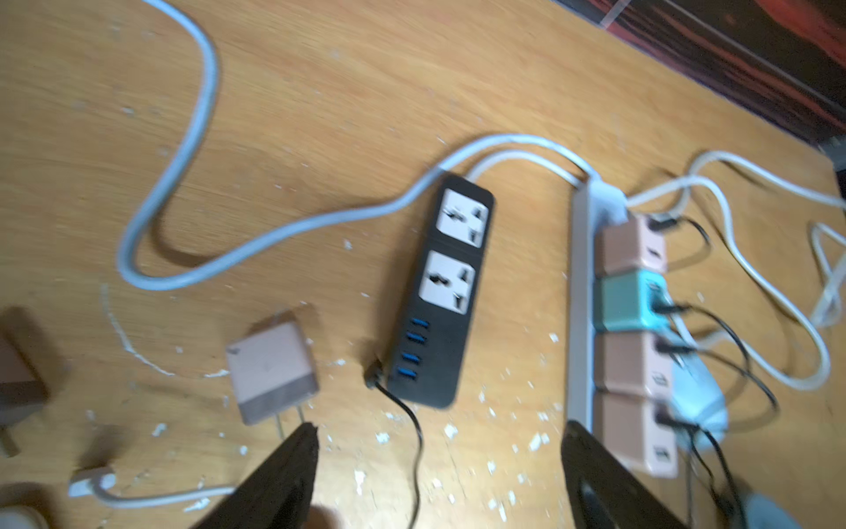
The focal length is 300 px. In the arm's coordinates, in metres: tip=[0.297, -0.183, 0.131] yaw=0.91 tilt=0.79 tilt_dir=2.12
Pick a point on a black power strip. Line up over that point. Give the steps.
Black power strip: pixel (439, 298)
Spot straight below the gripper: (378, 393)
Offset right in the picture ≈ 0.037 m
Offset up in the picture ≈ 0.058 m
Picture right, in the arm's axes = (cos(yaw), sin(yaw)) = (cos(0.91), sin(0.91)) = (0.614, 0.790)
Picture up, in the arm's axes = (-sin(yaw), cos(yaw)) = (-0.790, 0.614)
Move = offset right × picture right + offset up × picture up = 0.037 × (0.614, 0.790) + 0.058 × (-0.790, 0.614) = (-0.023, 0.065) m
Goal = tip + move = (0.297, -0.183) + (-0.023, 0.065) = (0.274, -0.118) m
Length of the move = √((-0.023)² + 0.065²) = 0.069 m
Lined up to begin with (within 0.02 m)? 0.069 ≥ 0.02, so no
